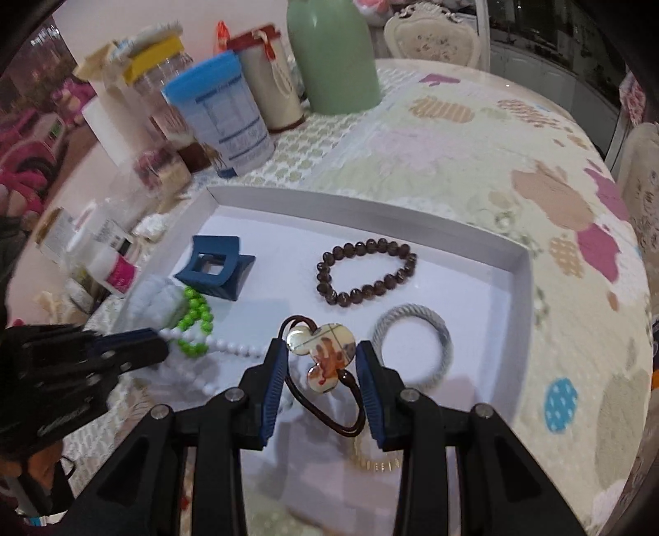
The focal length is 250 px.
pixel (x=403, y=132) → pixel (x=124, y=145) length (m) = 0.451
front-most of pixel (x=403, y=132), pixel (x=379, y=274) = pixel (x=379, y=274)
pixel (x=371, y=356) z-depth (m) = 0.103
